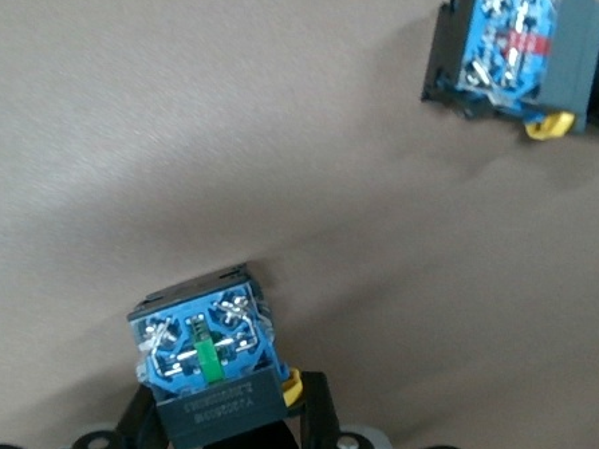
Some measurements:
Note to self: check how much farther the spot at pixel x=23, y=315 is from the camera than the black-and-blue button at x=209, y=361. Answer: Approximately 1 inch.
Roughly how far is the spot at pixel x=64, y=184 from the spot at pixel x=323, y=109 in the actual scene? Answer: Approximately 3 inches.
